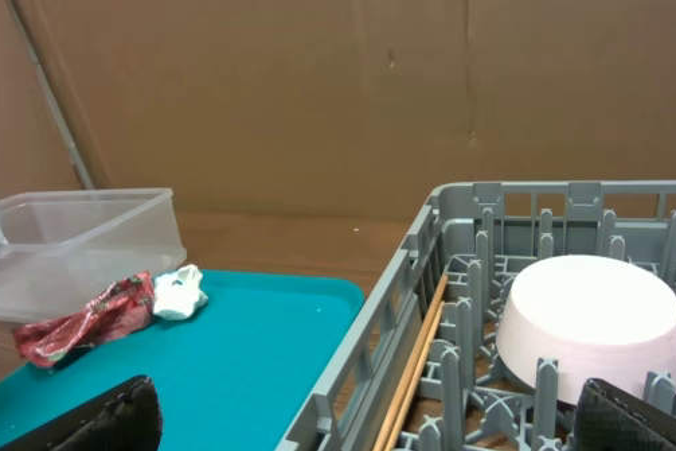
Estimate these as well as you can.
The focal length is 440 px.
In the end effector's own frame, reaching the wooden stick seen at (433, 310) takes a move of 6 centimeters right, 15 centimeters down and 26 centimeters forward.
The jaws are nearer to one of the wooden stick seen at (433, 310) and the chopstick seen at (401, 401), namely the chopstick.
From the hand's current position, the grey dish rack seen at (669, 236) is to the right.
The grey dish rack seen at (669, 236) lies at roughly 39 centimeters from the camera.
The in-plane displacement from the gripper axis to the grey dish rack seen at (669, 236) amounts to 28 centimeters right and 9 centimeters down.
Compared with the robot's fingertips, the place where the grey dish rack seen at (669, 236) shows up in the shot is higher.
